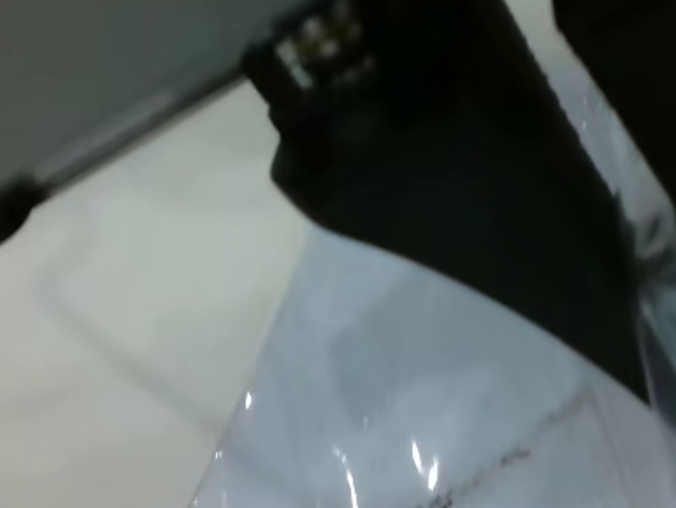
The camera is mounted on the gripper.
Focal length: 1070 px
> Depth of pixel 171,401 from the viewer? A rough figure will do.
32 cm.
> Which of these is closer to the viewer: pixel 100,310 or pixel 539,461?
Pixel 539,461.
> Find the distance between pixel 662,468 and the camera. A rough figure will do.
27 cm.
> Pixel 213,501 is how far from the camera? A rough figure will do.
31 cm.
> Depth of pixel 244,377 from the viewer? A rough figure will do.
31 cm.
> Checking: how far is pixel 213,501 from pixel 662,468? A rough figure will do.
12 cm.
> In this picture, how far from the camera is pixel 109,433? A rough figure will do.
32 cm.
